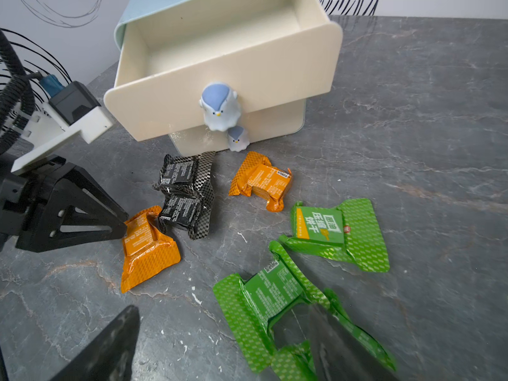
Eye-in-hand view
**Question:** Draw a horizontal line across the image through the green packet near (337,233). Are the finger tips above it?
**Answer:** No.

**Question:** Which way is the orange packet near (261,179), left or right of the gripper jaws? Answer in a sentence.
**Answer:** With respect to the fingers, the orange packet near (261,179) is located on the right.

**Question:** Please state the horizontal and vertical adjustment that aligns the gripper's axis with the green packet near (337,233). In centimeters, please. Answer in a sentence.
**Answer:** To center the green packet near (337,233) on the tool axis, the gripper moves 10.3 centimetres to the right and 3.3 centimetres down.

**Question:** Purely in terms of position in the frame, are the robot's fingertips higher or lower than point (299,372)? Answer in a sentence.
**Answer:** In the frame, the robot's fingertips appear higher than point (299,372).

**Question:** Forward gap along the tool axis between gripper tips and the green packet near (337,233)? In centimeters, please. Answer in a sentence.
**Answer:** Only counting the approach direction, the green packet near (337,233) is forward of the fingertip plane by 9.6 centimetres.

